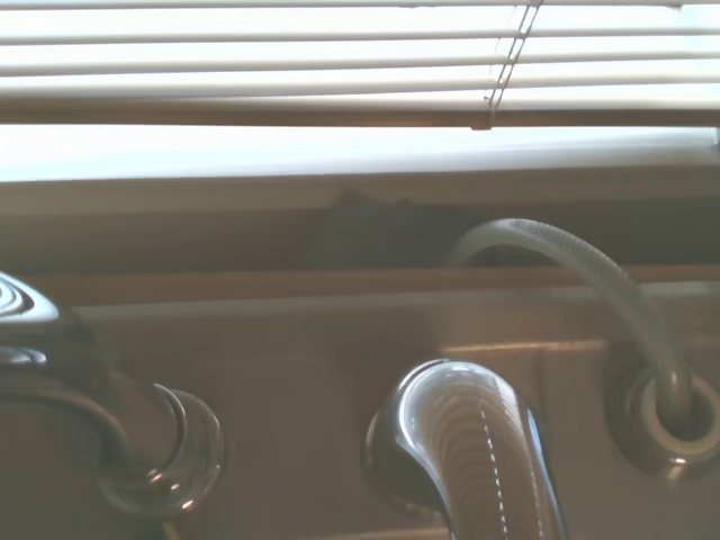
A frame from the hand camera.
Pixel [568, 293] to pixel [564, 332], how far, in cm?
1.8 cm.
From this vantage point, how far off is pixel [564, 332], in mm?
294 mm.
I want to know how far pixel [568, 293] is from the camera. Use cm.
29.9 cm.
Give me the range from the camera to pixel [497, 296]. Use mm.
295 mm.
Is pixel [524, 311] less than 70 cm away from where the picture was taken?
Yes.
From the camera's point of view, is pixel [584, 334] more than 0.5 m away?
No.
